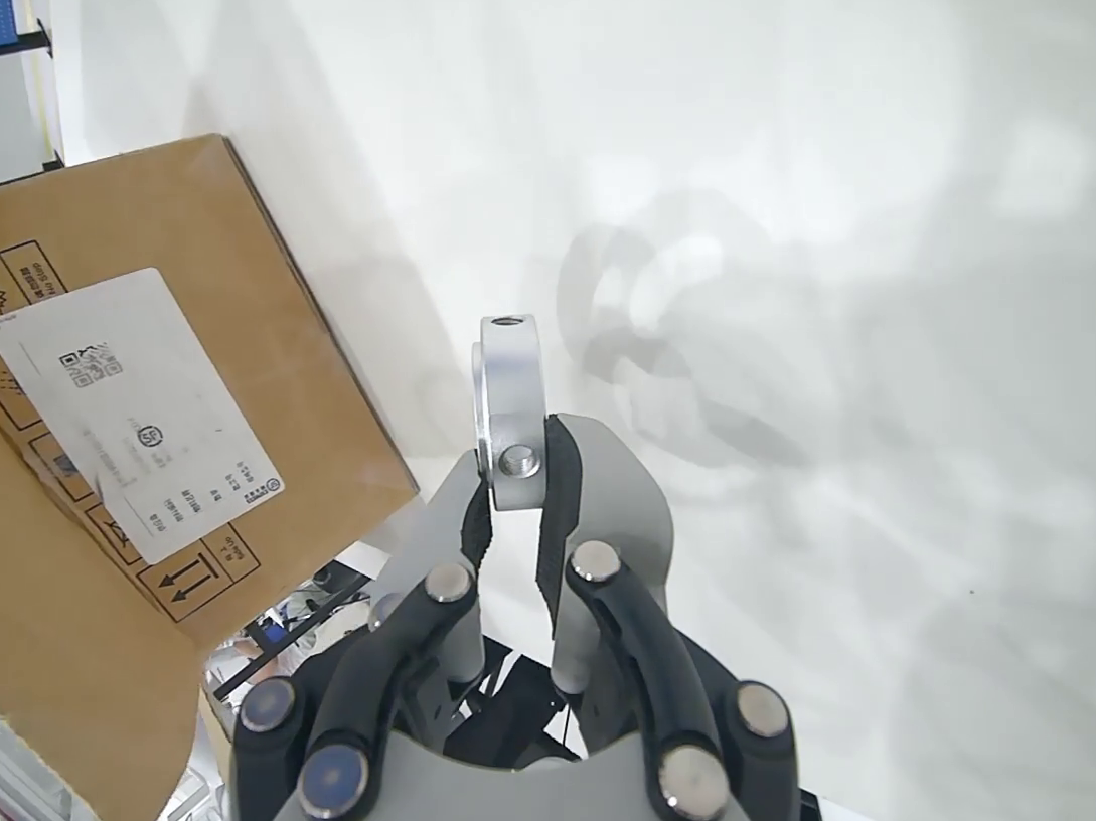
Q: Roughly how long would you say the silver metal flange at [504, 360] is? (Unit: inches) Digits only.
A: 2
